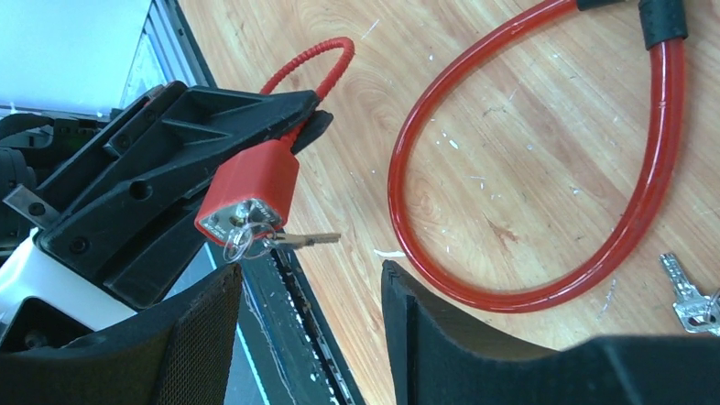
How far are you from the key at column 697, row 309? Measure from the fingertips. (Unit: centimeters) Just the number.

20

